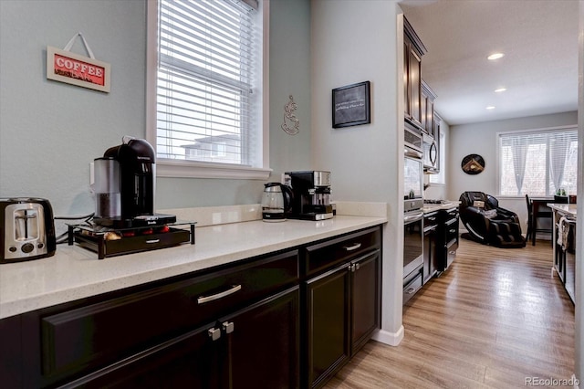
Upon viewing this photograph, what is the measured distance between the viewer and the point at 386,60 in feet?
6.92

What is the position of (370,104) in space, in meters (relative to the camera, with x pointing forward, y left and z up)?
(2.17, -0.57, 0.64)

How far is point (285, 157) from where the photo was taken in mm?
2299

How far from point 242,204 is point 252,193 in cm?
12

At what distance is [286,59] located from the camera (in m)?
2.28

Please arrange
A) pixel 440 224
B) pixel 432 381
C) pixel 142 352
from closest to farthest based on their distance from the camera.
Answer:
pixel 142 352 → pixel 432 381 → pixel 440 224

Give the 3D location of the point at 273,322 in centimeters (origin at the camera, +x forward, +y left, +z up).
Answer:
(122, 8, -52)

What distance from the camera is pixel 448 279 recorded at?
11.8 feet

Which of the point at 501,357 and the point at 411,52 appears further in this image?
the point at 411,52

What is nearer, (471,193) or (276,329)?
(276,329)

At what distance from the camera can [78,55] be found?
1240 mm

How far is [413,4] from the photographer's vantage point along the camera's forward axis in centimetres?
208

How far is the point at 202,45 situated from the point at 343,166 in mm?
1270

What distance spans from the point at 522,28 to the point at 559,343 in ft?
8.97

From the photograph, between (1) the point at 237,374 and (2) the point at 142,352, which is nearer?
(2) the point at 142,352

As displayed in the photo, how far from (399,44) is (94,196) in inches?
80.7

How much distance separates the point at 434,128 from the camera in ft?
16.2

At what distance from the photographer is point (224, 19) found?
1.91m

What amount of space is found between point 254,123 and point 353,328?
1.45 meters

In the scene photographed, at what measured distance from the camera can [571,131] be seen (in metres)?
5.99

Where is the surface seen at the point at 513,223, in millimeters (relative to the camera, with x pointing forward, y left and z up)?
(5375, -3924, -510)

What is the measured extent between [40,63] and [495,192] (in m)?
7.85

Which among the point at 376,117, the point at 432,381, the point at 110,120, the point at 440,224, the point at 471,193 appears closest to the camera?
the point at 110,120
